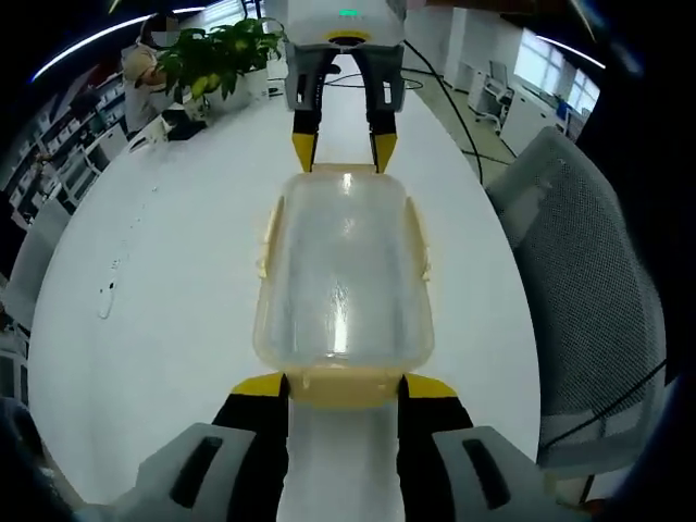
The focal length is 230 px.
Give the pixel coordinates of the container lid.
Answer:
(342, 294)

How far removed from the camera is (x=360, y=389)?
4.30 inches

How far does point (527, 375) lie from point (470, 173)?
0.325 m

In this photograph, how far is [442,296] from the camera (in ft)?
0.720

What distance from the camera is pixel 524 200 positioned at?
10.19 inches

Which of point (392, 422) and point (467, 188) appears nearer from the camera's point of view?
point (392, 422)

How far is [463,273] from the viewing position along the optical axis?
23.3 centimetres

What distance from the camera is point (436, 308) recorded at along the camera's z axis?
0.698ft

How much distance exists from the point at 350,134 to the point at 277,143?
136 millimetres

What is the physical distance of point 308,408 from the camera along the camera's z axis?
0.166 m

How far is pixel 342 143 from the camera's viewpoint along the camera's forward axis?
1.179 ft

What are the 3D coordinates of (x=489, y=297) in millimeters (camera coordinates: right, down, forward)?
(161, 32, 218)

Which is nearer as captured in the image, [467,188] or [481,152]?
[467,188]

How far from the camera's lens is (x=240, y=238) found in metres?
0.253

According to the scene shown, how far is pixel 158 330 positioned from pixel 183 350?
4.9 centimetres

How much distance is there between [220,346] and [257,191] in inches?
8.28

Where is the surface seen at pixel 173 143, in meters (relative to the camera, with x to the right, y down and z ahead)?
(-0.471, -0.344, 0.428)

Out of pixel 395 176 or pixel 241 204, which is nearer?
pixel 241 204
